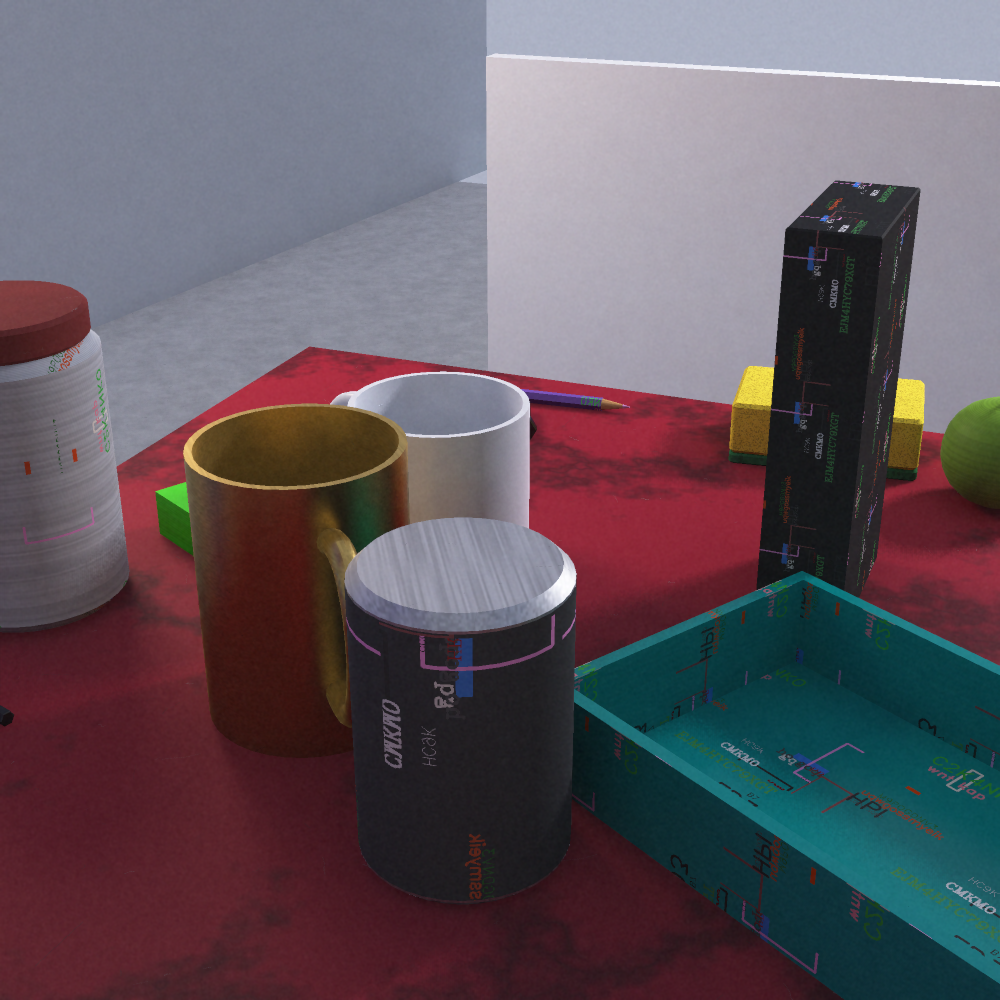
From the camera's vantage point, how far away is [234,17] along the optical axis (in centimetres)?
429.1

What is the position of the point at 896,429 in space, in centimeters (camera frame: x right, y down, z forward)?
(21.1, -3.8, 77.8)

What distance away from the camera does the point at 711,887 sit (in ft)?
1.576

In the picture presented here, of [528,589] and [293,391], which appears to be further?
[293,391]

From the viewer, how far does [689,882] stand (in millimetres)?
489

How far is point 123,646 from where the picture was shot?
0.633 m

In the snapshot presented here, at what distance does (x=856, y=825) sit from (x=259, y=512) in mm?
237

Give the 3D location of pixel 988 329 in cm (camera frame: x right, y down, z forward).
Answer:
(38.6, -13.5, 115.4)

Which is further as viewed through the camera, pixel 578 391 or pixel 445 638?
pixel 578 391

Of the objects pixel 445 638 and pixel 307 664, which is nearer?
pixel 445 638

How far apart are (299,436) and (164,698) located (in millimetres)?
121

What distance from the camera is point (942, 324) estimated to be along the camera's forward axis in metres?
1.166

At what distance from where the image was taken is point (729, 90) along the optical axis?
1157mm

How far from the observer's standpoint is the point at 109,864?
1.642ft

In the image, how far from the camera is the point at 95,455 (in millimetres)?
632

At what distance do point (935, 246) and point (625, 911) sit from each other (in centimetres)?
80.3

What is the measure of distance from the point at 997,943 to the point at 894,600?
0.230m
